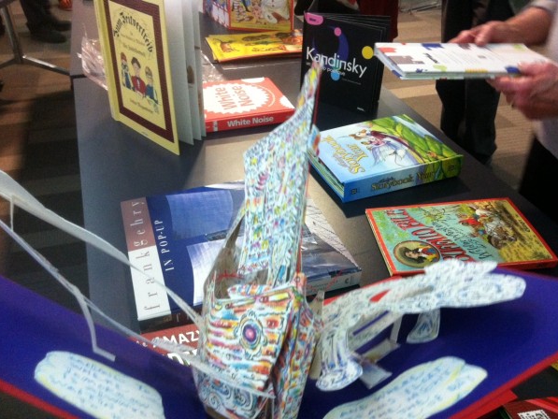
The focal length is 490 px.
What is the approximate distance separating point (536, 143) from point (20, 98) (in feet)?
8.99

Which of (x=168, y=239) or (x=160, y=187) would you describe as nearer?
(x=168, y=239)

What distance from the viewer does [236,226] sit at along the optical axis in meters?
0.45

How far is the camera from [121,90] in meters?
1.11

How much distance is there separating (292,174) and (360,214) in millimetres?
549

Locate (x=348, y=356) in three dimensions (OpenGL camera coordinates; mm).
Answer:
(50, -106, -357)

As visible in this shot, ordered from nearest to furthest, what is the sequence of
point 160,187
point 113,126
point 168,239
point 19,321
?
point 19,321
point 168,239
point 160,187
point 113,126

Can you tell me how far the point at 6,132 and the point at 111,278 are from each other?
7.14ft

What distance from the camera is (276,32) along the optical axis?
160 cm

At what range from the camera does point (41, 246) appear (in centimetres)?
180

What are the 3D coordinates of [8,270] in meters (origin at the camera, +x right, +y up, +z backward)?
(-0.93, -0.21, -1.69)

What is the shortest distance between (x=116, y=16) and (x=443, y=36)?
1470 millimetres

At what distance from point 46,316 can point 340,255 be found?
0.49 metres

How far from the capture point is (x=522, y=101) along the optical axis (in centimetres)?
89

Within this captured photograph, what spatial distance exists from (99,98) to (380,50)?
734mm

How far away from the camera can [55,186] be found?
6.94 feet

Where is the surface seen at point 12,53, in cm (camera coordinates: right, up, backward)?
(-180, 105, -333)

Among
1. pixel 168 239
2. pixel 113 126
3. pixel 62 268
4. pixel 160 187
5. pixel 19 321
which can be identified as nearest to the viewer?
pixel 19 321

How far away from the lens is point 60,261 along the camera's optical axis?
1733 millimetres

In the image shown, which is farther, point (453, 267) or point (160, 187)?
point (160, 187)

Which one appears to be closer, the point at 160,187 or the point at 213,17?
the point at 160,187

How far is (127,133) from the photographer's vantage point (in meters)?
1.12

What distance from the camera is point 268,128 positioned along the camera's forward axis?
3.82 ft
